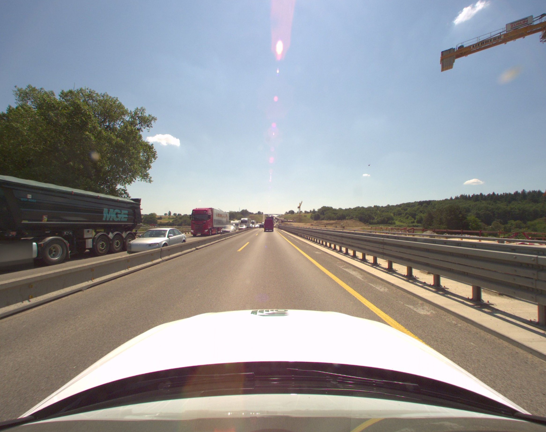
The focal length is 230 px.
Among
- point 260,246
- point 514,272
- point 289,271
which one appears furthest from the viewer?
point 260,246

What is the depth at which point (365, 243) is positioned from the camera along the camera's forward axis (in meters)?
8.47

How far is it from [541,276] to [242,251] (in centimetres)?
1136

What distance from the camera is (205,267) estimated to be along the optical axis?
8240 mm

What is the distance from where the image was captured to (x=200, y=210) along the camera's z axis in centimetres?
3132

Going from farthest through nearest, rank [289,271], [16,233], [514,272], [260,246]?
[260,246] → [16,233] → [289,271] → [514,272]

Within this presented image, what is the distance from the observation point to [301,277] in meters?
6.62

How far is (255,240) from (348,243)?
525 inches

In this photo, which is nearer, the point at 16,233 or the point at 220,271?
the point at 220,271

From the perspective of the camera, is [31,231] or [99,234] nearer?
[31,231]

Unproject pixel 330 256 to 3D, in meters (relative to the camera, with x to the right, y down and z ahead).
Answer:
(2.68, 1.90, 10.75)

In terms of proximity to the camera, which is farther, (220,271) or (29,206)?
(29,206)

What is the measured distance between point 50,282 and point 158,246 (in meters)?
6.68

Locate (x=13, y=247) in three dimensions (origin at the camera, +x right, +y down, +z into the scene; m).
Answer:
(-8.89, 1.05, 7.49)

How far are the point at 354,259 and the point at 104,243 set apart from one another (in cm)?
1270

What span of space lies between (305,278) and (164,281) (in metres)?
3.97

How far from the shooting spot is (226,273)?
23.5ft

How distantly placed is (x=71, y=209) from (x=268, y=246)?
1110 centimetres

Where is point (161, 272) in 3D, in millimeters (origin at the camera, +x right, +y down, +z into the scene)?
(-3738, 1862, 7458)

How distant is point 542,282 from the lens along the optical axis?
10.1 ft

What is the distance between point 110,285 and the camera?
585cm

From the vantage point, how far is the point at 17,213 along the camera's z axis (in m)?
7.99

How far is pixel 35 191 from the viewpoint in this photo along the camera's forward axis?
27.2 ft
